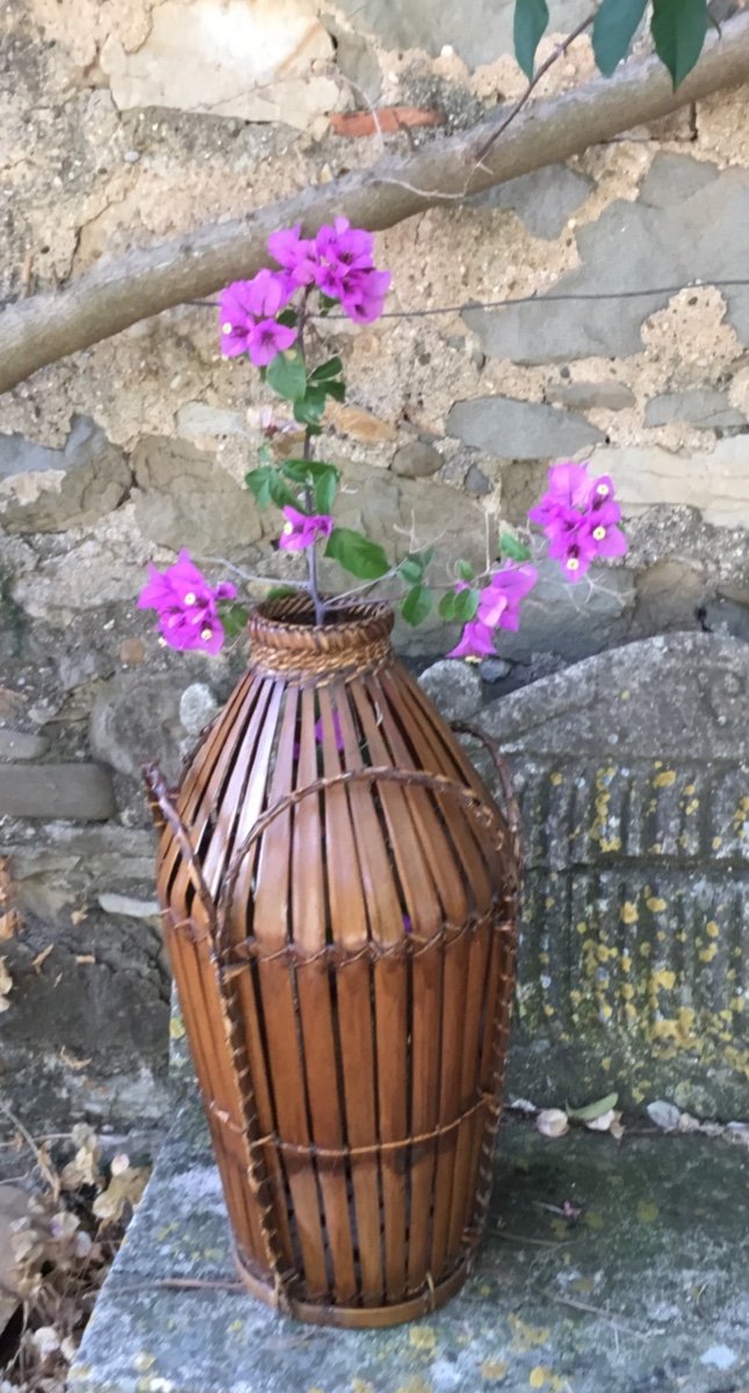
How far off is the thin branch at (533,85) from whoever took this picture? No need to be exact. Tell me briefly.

The camera is separated from the thin branch at (533,85) by 1.03 metres.

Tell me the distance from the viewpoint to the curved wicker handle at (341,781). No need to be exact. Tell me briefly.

The curved wicker handle at (341,781) lies at roughly 0.91 metres from the camera.

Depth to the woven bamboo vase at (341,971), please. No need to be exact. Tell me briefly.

The z-distance from the camera to the woven bamboo vase at (341,971) is 0.91 metres.

